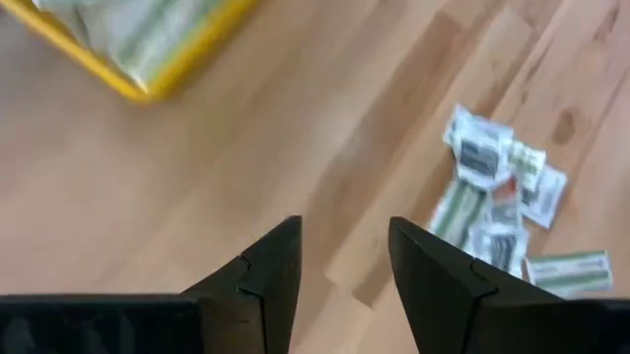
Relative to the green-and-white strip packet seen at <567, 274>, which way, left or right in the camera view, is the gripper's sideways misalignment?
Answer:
left
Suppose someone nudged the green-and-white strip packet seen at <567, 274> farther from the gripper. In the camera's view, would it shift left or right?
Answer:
right
